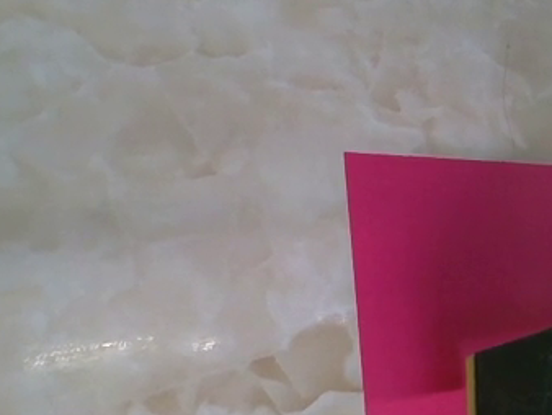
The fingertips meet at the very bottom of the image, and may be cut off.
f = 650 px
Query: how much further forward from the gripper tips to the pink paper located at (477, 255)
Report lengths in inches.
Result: about 6.2 in
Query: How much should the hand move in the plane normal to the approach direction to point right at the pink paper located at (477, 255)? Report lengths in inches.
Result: right: 2.9 in, down: 2.9 in
